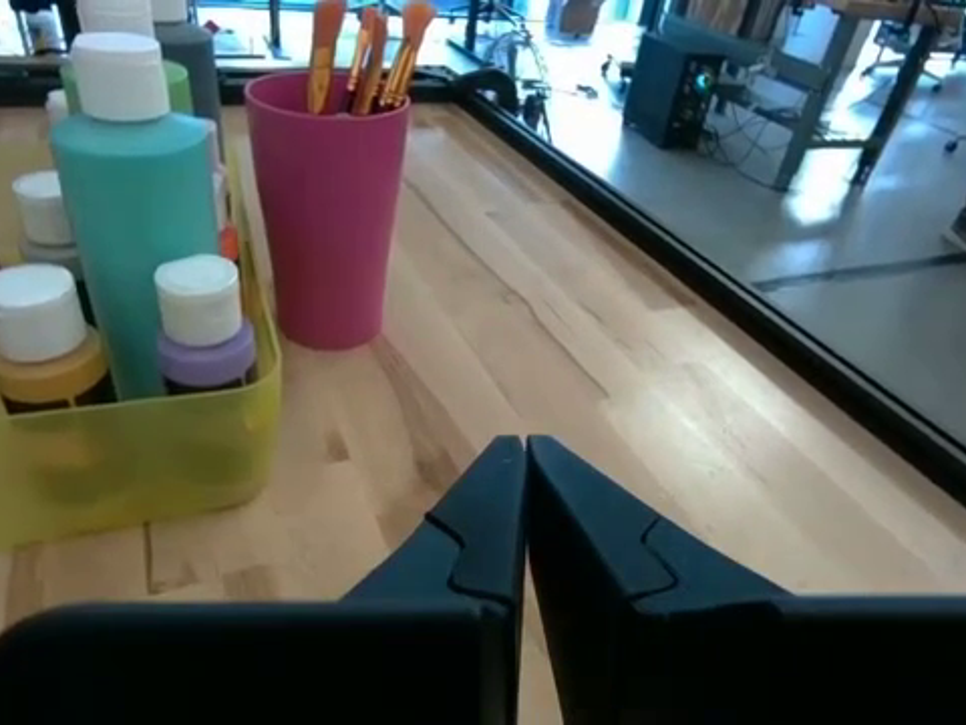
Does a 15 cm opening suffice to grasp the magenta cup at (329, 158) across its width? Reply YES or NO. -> YES.
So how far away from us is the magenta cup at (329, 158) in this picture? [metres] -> 0.290
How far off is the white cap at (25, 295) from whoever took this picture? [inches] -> 7.9
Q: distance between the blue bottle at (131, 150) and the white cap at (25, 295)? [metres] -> 0.055
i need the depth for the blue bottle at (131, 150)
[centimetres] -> 20.7
